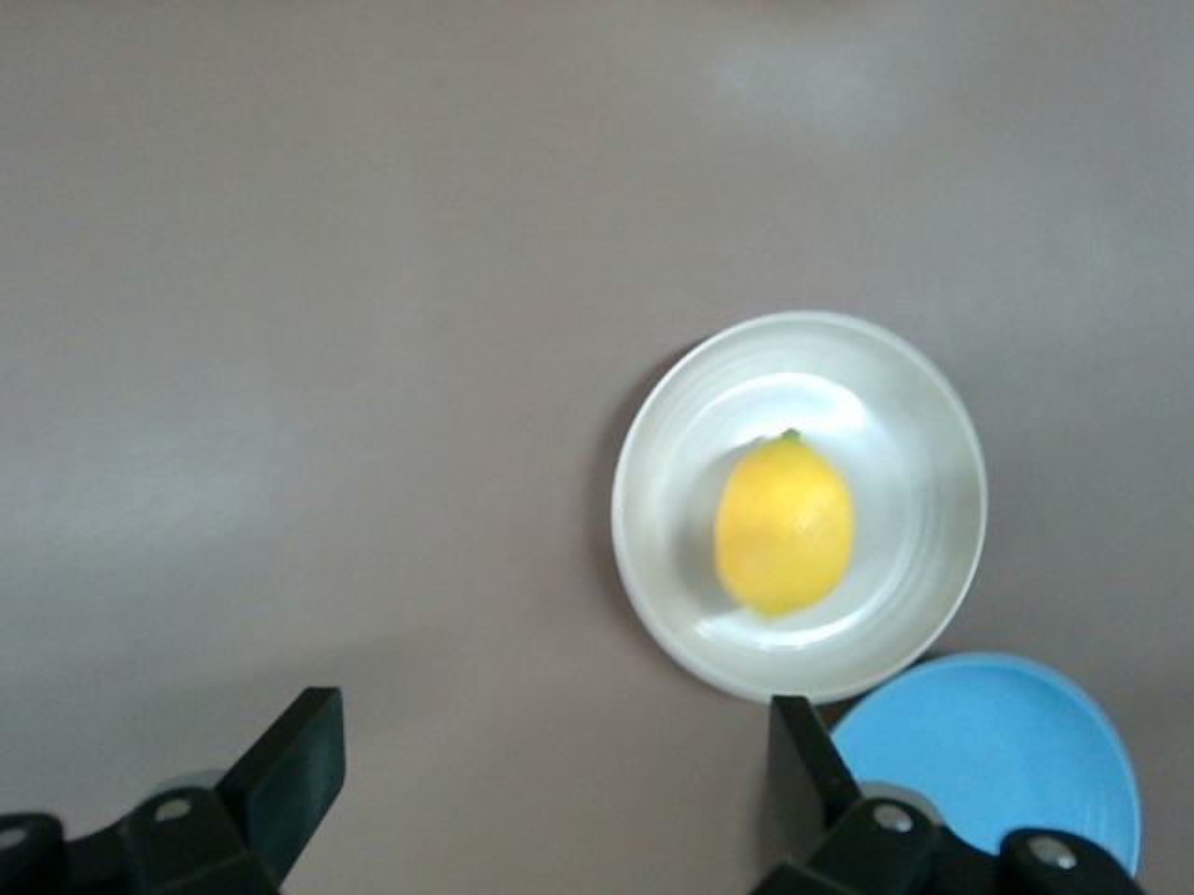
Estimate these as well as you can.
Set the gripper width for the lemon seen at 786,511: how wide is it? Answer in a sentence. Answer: The true width of the lemon seen at 786,511 is 7.5 cm.
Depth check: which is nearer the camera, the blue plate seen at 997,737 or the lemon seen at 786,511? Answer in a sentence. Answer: Of the blue plate seen at 997,737 and the lemon seen at 786,511, the camera is closer to the lemon.
